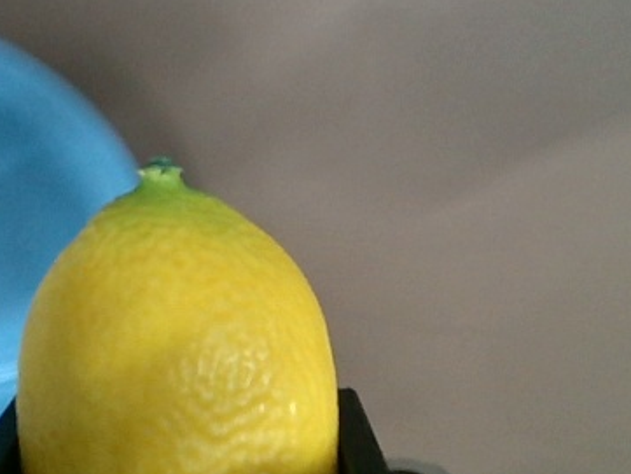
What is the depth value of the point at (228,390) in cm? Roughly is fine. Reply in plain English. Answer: Along the camera's viewing axis, the point at (228,390) is 11 cm out.
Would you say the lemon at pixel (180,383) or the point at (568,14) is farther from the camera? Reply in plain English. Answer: Looking at the lemon at pixel (180,383) and the point at (568,14), the one further back is the point at (568,14).
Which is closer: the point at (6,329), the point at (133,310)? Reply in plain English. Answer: In the depth comparison of the point at (6,329) and the point at (133,310), the closer one is the point at (133,310).
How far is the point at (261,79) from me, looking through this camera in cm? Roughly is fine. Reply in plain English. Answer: From where the picture was taken, the point at (261,79) is about 24 cm away.
